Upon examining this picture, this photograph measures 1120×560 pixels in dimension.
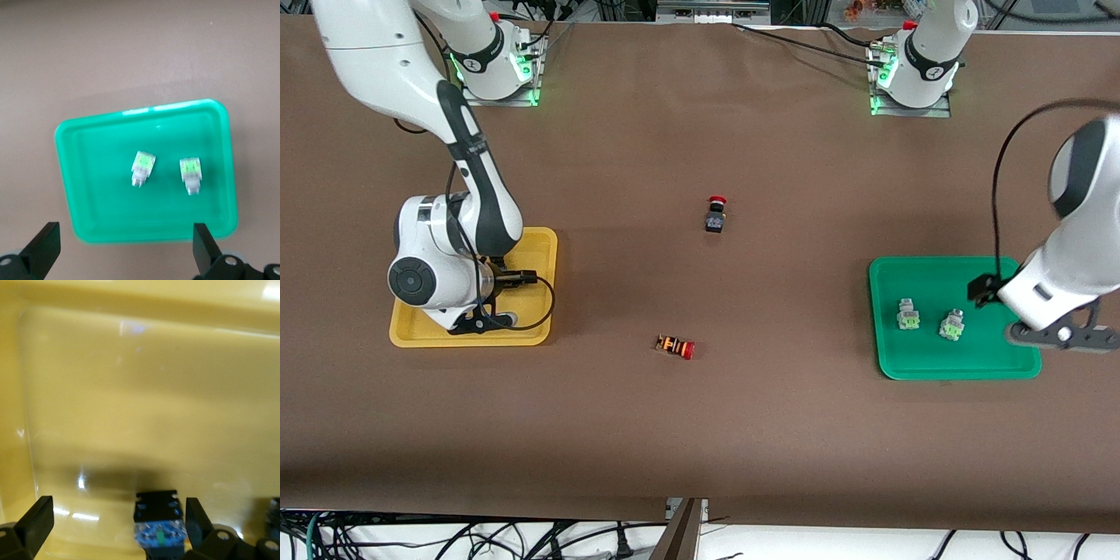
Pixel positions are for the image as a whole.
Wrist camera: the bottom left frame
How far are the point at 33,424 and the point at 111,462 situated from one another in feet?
0.199

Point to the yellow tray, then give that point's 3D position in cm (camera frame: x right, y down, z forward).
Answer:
[123,396], at (-1.1, -1.5, 14.5)

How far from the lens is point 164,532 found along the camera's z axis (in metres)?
0.152

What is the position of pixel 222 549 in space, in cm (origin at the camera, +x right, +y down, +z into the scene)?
(3.5, 5.5, 9.6)

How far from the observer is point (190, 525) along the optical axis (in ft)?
0.440

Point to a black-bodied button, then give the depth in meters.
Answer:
(158, 519), 0.153 meters

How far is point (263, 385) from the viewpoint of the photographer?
139 millimetres

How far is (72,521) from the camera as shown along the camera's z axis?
0.193 m

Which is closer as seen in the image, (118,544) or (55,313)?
(55,313)

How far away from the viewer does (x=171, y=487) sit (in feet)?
0.573

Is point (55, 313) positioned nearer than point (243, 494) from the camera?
Yes

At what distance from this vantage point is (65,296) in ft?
0.373

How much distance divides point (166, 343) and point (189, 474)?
0.314 ft

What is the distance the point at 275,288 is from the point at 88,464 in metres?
0.154

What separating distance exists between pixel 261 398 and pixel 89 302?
0.116 m

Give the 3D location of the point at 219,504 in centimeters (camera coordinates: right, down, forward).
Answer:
(6.3, 6.8, 18.0)

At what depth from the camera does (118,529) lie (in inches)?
7.68

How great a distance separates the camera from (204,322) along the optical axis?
0.124 meters
